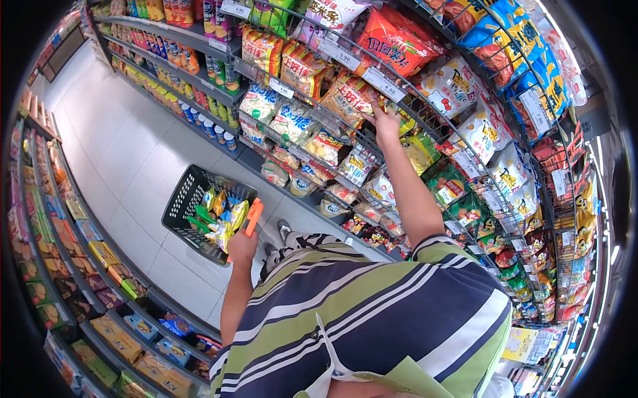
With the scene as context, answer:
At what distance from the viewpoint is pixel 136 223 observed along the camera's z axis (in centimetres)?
121.6

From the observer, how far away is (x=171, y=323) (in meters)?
0.866

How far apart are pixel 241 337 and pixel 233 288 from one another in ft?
0.621

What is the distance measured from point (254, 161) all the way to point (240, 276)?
0.975 metres

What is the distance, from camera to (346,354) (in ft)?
0.560

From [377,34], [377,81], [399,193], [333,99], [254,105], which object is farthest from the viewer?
[254,105]

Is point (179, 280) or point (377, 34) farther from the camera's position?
point (179, 280)

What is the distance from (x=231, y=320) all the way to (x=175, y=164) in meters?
1.492

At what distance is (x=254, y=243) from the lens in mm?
620

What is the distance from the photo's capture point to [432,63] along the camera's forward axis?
425mm

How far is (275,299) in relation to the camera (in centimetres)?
34.9

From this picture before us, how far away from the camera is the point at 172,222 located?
909 mm

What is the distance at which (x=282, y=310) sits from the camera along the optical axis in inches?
11.99

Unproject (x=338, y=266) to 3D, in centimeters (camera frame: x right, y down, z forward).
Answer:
(4.1, 13.3, 39.1)

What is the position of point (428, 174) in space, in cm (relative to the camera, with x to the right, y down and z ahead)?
(45.4, -10.7, 75.2)

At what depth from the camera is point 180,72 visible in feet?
2.613

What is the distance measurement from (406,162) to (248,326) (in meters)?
0.494

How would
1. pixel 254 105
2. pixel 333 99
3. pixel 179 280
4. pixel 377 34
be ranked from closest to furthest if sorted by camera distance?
pixel 377 34 < pixel 333 99 < pixel 254 105 < pixel 179 280

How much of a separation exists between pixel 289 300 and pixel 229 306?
169 millimetres

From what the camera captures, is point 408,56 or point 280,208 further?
point 280,208

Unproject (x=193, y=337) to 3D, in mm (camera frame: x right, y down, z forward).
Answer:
(-853, 939, 960)

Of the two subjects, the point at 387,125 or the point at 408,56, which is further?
the point at 387,125

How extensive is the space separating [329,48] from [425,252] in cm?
45.0
